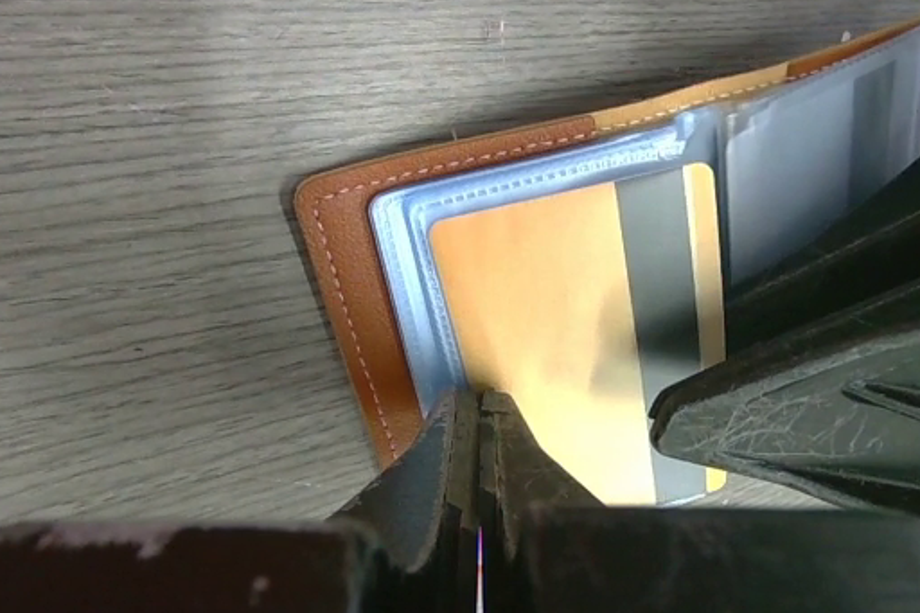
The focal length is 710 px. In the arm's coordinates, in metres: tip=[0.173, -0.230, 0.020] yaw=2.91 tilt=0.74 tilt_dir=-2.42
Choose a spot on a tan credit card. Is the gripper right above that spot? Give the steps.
Tan credit card: pixel (584, 292)
Where the gripper would land: (456, 392)
Error right in the image: about 0.020 m
Error up in the image: about 0.025 m
Image right, in the arm's axes = (cos(yaw), sin(yaw)) = (cos(2.91), sin(2.91)) = (-0.973, 0.230)
Image up, in the arm's axes = (-sin(yaw), cos(yaw)) = (-0.230, -0.973)
Move = error right * image right + error up * image up = 0.020 * (-0.973, 0.230) + 0.025 * (-0.230, -0.973) = (-0.025, -0.020) m
New position = tip + move = (0.173, -0.230) + (-0.025, -0.020) = (0.148, -0.250) m
Length of the move = sqrt((-0.025)^2 + (-0.020)^2) = 0.032 m
Lined up (within 0.02 m)? 0.032 >= 0.02, so no
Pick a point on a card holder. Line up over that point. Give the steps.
Card holder: pixel (333, 200)
Where the gripper would land: (456, 392)
Error right in the image: about -0.027 m
Error up in the image: about 0.045 m
Image right, in the arm's axes = (cos(yaw), sin(yaw)) = (cos(2.91), sin(2.91)) = (-0.973, 0.230)
Image up, in the arm's axes = (-sin(yaw), cos(yaw)) = (-0.230, -0.973)
Move = error right * image right + error up * image up = -0.027 * (-0.973, 0.230) + 0.045 * (-0.230, -0.973) = (0.016, -0.050) m
New position = tip + move = (0.173, -0.230) + (0.016, -0.050) = (0.189, -0.280) m
Length of the move = sqrt(0.016^2 + (-0.050)^2) = 0.052 m
Lined up to begin with (within 0.02 m)? 0.052 >= 0.02, so no
